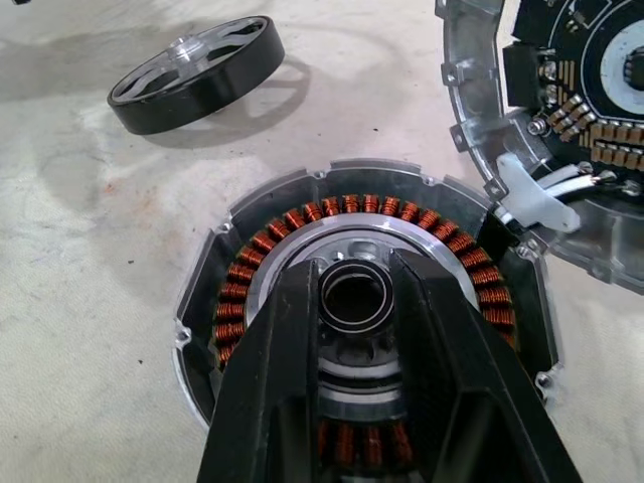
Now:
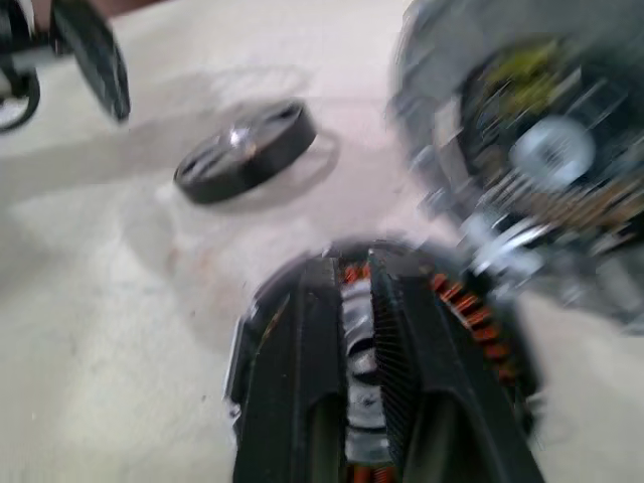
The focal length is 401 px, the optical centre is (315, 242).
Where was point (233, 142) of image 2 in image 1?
[185, 58]
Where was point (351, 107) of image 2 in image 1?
[323, 34]
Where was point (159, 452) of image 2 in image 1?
[83, 427]
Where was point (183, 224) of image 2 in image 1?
[120, 157]
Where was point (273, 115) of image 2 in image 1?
[233, 28]
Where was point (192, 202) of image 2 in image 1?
[131, 132]
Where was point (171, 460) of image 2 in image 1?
[99, 437]
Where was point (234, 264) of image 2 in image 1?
[183, 204]
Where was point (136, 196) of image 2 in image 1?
[60, 122]
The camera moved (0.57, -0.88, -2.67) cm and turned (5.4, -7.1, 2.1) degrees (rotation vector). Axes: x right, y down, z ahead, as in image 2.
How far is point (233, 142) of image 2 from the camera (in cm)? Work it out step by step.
In image 1: (185, 58)
Lens distortion: small
Corrected for the turn = (185, 58) rotated by (-5.4, 7.1, -2.1) degrees = (236, 111)
Shift in y = 111 − 142 = -31 px
Pixels from centre = 111 − 242 = -131 px
Depth = (focal length × move down − pixels from centre × move ahead) ÷ shift = (401 × (-0.88) − (-131) × (-2.67)) ÷ (-31) = (-352.88 − 349.77) ÷ (-31) = -702.65 ÷ (-31) = 22.7 cm
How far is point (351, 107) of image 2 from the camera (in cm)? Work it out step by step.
In image 1: (323, 34)
Lens distortion: small
Corrected for the turn = (323, 34) rotated by (-5.4, 7.1, -2.1) degrees = (365, 77)
Shift in y = 77 − 107 = -30 px
Pixels from centre = 77 − 242 = -165 px
Depth = (focal length × move down − pixels from centre × move ahead) ÷ shift = (401 × (-0.88) − (-165) × (-2.67)) ÷ (-30) = (-352.88 − 440.55) ÷ (-30) = -793.43 ÷ (-30) = 26.4 cm
